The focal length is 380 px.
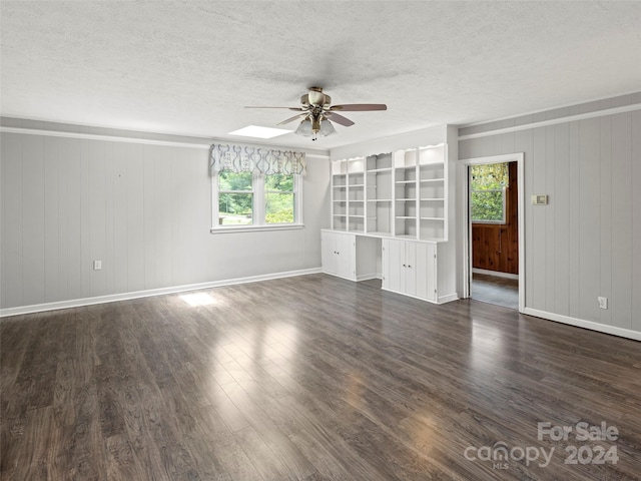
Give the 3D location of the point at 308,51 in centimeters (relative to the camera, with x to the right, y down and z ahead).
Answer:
(-9, -142, 285)

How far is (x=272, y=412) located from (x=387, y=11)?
268cm

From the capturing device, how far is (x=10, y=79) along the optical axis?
3467mm

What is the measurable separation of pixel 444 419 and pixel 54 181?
552cm

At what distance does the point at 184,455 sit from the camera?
2.16m

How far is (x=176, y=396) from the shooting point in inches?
111

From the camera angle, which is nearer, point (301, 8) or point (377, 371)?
point (301, 8)

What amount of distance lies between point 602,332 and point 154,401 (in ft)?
14.9

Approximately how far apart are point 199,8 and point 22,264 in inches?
179

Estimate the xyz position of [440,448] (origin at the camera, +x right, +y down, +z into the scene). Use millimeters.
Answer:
(693, 1203, 2191)

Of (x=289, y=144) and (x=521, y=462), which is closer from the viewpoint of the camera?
(x=521, y=462)

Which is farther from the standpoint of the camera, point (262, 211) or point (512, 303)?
point (262, 211)

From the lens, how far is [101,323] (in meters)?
4.59

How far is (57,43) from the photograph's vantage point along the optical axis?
107 inches

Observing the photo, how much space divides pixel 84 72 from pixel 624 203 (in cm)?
540

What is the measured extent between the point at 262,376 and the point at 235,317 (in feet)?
5.74

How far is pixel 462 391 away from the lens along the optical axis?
2854 mm

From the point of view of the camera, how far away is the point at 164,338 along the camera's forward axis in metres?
4.06

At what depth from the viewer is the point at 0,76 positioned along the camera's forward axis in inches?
133

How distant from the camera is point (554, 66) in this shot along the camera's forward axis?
3189 millimetres

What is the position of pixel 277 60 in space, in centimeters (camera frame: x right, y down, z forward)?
(-34, -144, 302)

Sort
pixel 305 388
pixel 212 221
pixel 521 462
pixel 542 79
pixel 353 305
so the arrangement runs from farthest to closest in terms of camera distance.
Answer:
pixel 212 221 > pixel 353 305 > pixel 542 79 > pixel 305 388 > pixel 521 462

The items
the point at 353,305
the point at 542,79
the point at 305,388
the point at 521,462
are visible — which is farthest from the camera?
the point at 353,305
